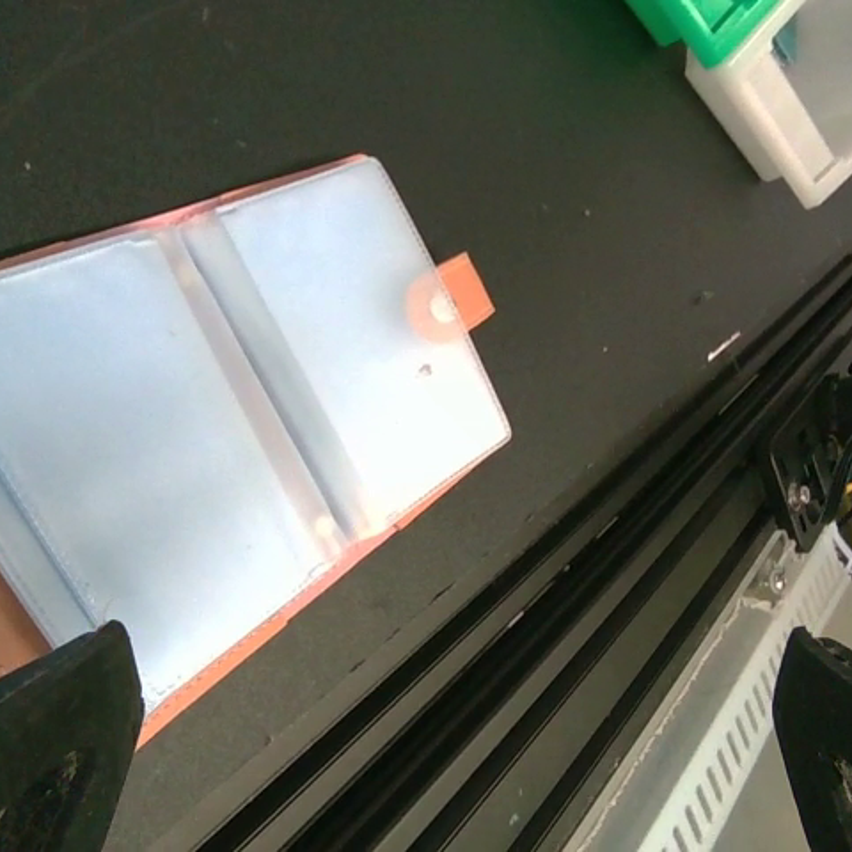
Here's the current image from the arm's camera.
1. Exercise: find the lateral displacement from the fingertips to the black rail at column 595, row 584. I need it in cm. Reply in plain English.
Lining my fingers up with the black rail at column 595, row 584 takes a sideways move of 5.2 cm to the right.
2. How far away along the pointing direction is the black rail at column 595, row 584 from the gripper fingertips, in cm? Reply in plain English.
Looking down the gripper's axis, the fingertips are behind the black rail at column 595, row 584 by 14.9 cm.
